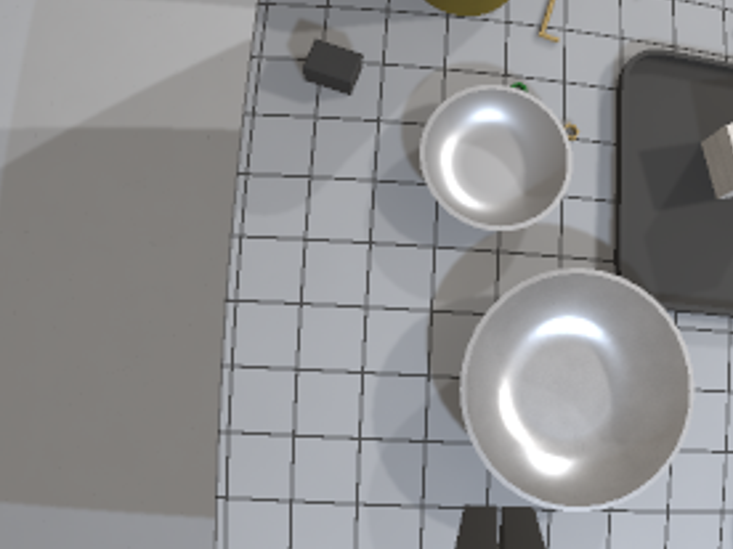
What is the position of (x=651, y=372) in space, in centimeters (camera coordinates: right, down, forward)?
(16.7, 5.6, 46.3)

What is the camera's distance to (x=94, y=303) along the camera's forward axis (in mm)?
1315

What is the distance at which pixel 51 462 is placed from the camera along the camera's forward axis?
1272 millimetres

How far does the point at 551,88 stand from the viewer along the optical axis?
1.655 ft

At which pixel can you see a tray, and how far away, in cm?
(681, 205), 49.2 cm

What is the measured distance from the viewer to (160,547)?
125.5 cm

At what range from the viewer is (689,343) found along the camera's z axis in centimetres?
48.1

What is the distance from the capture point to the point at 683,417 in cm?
44.0

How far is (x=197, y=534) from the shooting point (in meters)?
1.260

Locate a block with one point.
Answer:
[333,67]

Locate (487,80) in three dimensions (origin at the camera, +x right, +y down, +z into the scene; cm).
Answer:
(7.3, -12.1, 50.4)

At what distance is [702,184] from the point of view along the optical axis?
495 mm

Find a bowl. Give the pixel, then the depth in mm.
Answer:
(495, 157), 492 mm
